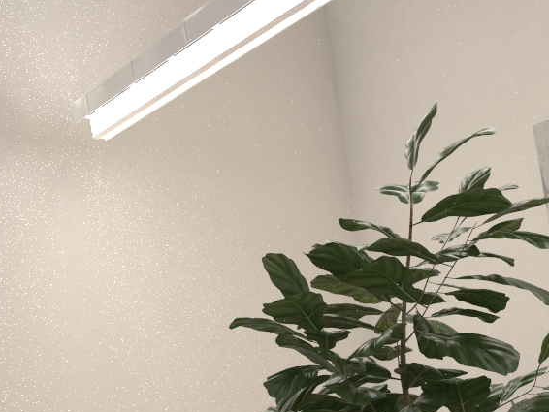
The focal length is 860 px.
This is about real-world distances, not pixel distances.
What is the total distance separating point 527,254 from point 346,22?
1551 mm

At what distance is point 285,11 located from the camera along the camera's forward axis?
90.3 inches

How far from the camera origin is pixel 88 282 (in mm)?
3326

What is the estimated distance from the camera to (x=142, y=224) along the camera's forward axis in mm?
3545

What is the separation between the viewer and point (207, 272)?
12.1 ft

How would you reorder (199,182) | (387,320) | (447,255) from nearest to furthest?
(447,255) → (387,320) → (199,182)

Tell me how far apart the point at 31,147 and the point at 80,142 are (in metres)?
0.22

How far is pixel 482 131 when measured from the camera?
44.0 inches

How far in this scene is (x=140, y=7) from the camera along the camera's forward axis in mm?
3799

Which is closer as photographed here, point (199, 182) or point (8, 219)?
point (8, 219)

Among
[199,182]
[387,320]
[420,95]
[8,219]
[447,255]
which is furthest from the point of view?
[420,95]

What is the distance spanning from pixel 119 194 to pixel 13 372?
864 millimetres

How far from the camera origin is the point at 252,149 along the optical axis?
4.02 meters

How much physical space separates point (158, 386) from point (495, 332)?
4.69 ft

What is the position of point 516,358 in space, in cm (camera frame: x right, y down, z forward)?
(29, 18, 105)

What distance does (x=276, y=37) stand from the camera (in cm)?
428

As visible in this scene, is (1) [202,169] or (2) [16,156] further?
(1) [202,169]

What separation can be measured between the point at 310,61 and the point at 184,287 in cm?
144

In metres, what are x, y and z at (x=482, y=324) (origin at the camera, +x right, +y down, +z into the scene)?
(0.88, 0.51, 3.72)

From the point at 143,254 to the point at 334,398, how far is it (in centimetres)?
243

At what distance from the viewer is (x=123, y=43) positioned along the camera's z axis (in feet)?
12.1

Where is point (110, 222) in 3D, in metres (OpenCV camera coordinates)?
(-0.67, 0.07, 3.45)
